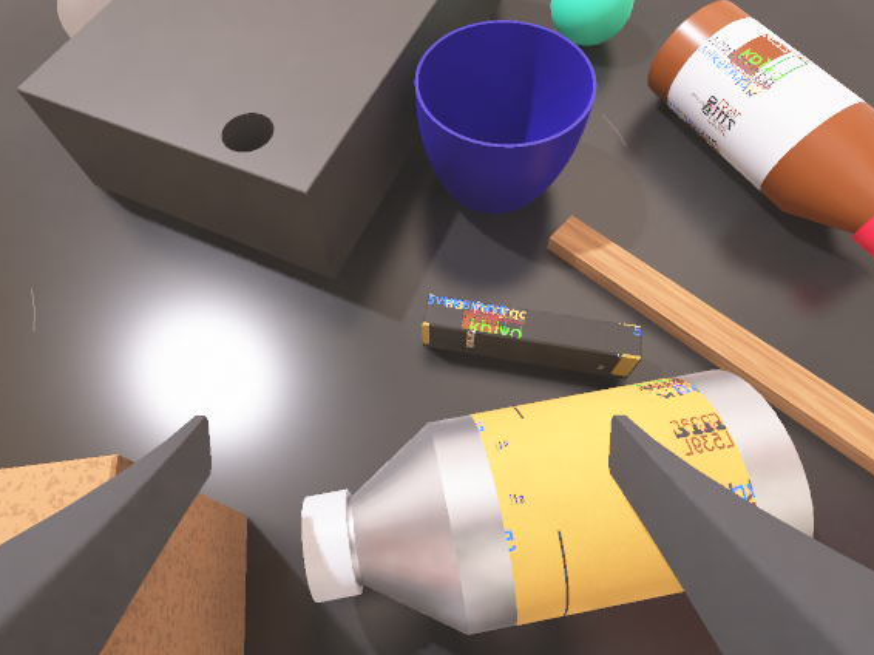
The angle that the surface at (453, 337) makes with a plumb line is 1°.
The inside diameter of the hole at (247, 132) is 20 mm.
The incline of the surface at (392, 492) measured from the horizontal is 40°.
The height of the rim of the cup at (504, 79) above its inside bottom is 56 mm.
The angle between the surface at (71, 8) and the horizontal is 90°.
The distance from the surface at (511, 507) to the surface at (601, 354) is 83 mm.
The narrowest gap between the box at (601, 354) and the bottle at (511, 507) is 13 mm.
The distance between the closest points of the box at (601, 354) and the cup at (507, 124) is 49 mm.
